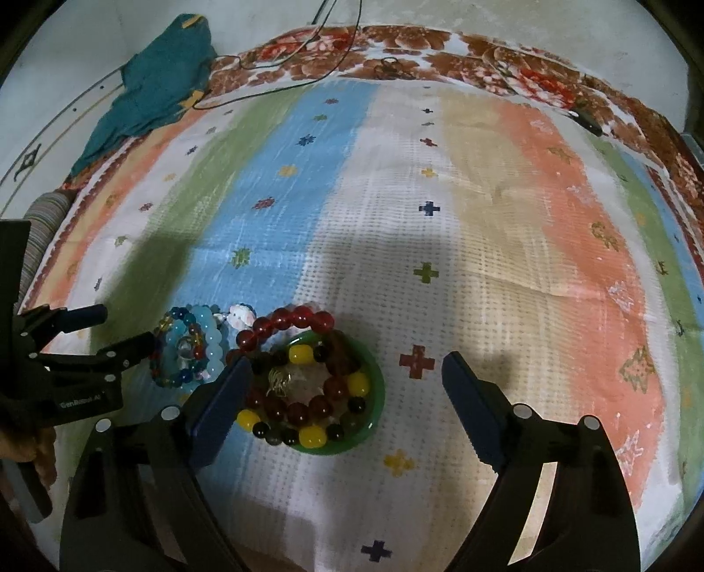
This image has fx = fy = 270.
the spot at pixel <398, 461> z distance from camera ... 4.7 inches.
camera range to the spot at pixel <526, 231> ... 7.2 inches.
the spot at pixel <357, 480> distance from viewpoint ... 4.6 inches.
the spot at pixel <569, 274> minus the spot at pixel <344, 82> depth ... -8.8 inches.
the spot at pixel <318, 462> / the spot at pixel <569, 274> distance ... 8.5 inches.
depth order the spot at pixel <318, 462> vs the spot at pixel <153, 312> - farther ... The spot at pixel <153, 312>.
